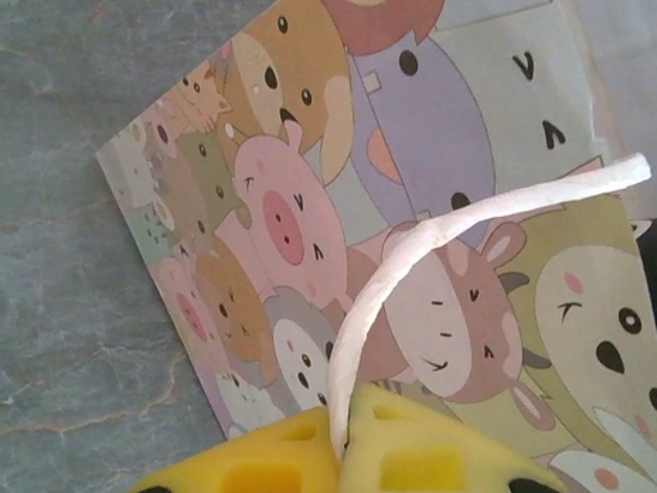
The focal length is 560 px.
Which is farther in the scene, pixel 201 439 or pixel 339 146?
pixel 201 439

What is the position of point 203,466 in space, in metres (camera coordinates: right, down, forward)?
(-0.015, 0.027, 0.070)

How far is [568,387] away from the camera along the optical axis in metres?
0.129

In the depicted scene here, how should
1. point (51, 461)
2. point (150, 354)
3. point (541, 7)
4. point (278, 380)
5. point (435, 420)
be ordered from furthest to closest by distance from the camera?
point (150, 354)
point (51, 461)
point (278, 380)
point (541, 7)
point (435, 420)

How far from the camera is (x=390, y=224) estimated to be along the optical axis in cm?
15.1

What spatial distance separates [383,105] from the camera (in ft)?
0.449

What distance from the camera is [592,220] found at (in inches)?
4.33

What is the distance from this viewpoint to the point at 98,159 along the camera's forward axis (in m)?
0.301

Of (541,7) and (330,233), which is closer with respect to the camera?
(541,7)

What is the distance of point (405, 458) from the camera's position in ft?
0.236

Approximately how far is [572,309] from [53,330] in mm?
268

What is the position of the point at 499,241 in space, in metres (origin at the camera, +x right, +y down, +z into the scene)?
(0.039, -0.001, 0.127)

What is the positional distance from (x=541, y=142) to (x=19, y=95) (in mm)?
289

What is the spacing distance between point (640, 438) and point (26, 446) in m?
0.283

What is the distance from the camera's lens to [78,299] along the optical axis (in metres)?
0.306

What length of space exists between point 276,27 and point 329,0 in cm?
2.7

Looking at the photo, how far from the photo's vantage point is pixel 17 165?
0.296m

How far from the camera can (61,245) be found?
304 millimetres

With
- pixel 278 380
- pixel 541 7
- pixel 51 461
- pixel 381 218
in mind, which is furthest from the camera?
pixel 51 461

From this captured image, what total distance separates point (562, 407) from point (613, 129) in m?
0.129

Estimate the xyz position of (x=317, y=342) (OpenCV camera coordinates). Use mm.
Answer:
(-4, 33, 197)

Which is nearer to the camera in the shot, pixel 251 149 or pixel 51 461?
pixel 251 149
